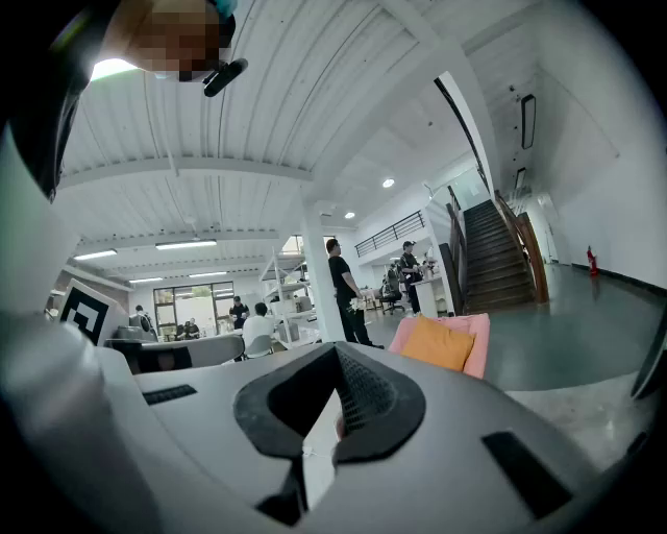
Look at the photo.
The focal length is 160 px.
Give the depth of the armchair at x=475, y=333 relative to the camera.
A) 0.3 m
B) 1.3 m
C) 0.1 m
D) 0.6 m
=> D) 0.6 m
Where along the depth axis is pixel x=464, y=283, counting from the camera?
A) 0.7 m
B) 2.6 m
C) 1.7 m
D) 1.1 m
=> B) 2.6 m
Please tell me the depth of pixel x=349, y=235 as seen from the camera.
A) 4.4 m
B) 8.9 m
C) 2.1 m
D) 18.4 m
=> B) 8.9 m
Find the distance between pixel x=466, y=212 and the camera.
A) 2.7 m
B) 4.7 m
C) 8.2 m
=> B) 4.7 m
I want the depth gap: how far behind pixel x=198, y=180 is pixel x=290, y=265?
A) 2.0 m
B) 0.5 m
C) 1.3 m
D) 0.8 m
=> C) 1.3 m
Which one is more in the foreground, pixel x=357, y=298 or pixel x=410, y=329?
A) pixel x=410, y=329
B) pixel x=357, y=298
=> A) pixel x=410, y=329
